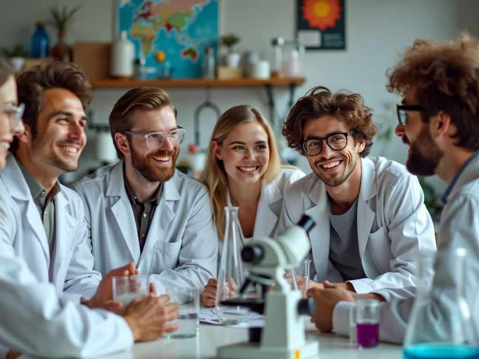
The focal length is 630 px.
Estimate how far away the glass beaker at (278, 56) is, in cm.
506.6
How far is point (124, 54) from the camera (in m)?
5.027
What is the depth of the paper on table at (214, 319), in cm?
180.4
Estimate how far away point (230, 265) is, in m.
1.701
